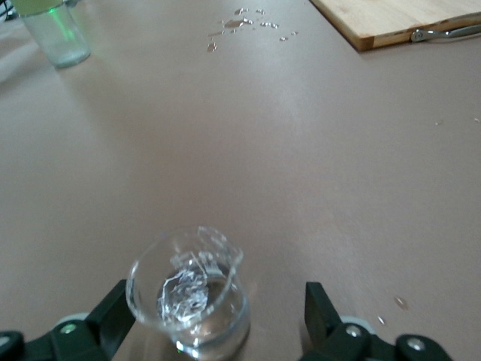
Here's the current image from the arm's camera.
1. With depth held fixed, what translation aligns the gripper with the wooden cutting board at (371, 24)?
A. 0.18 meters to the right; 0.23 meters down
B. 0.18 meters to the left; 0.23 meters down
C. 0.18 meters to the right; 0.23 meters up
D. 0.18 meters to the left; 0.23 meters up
C.
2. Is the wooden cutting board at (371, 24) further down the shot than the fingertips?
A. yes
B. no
B.
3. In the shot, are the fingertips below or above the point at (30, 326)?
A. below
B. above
B.
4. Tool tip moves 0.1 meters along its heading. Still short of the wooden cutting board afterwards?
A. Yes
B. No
A.
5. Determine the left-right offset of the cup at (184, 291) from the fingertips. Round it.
0.02 meters to the left
